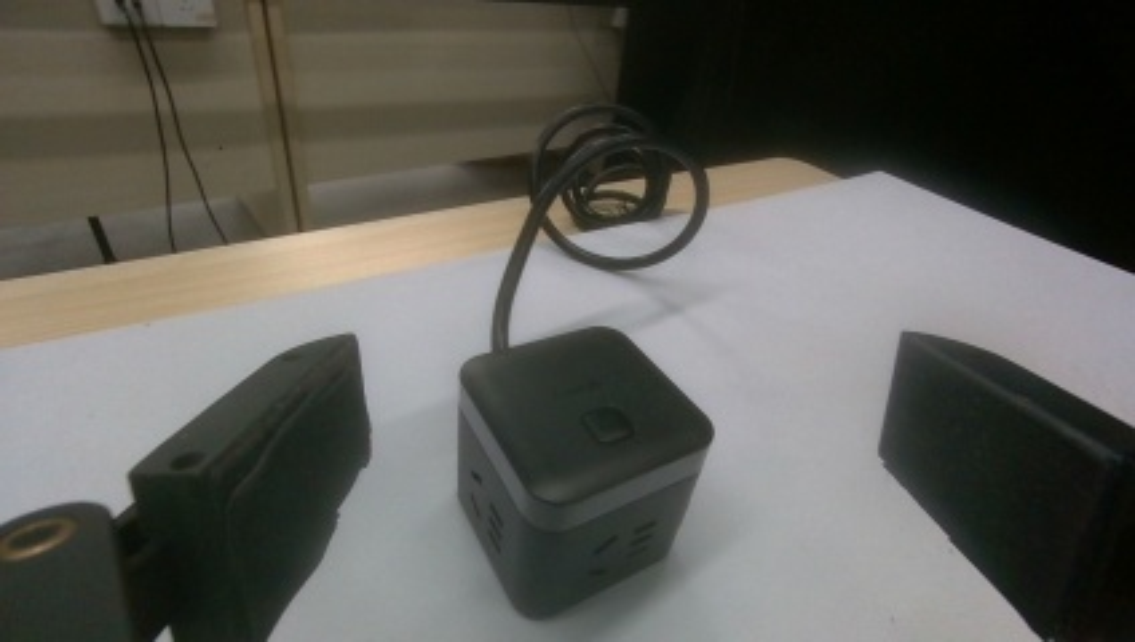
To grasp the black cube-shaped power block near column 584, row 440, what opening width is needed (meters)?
0.081 meters
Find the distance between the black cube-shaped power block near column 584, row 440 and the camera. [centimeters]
15.5 centimeters
